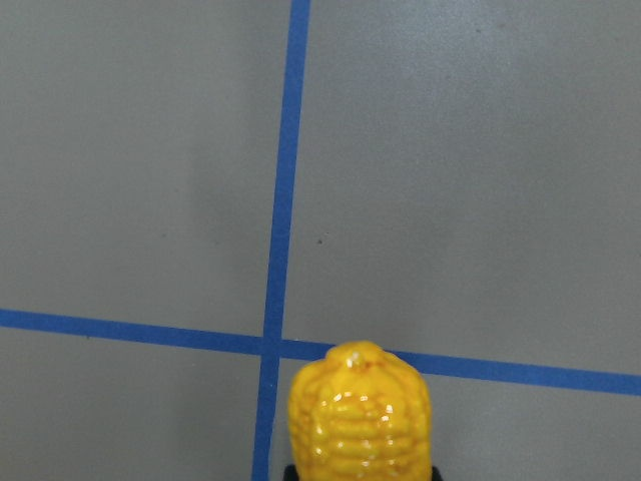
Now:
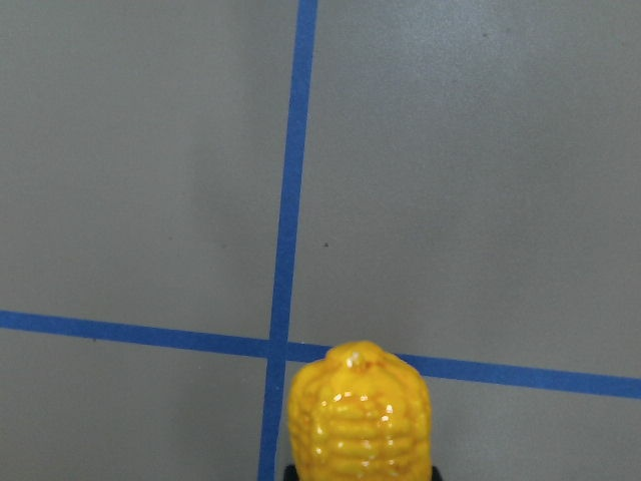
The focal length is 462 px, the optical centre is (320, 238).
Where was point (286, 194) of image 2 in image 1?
[280, 191]
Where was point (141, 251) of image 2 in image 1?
[134, 248]
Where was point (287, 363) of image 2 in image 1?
[281, 360]
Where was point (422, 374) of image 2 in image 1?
[420, 373]
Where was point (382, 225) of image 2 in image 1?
[375, 222]
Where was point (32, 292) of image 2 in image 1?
[25, 289]
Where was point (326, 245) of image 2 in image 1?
[319, 241]
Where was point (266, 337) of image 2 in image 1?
[260, 334]
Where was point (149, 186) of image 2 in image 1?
[142, 183]
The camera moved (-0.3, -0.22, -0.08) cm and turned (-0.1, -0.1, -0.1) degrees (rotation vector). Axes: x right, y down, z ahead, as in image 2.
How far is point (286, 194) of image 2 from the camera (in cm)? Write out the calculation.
Same point in image 1: (280, 191)
Lens distortion: small
Corrected for the turn = (280, 191) rotated by (0.1, 0.1, 0.1) degrees = (281, 190)
Shift in x = 281 - 286 = -5 px, too small to triangulate
Estimated depth ~ 24.1 cm
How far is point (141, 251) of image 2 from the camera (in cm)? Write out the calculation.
Same point in image 1: (134, 248)
Lens distortion: small
Corrected for the turn = (134, 248) rotated by (0.1, 0.1, 0.1) degrees = (135, 247)
Shift in x = 135 - 141 = -6 px, too small to triangulate
Estimated depth ~ 25.0 cm
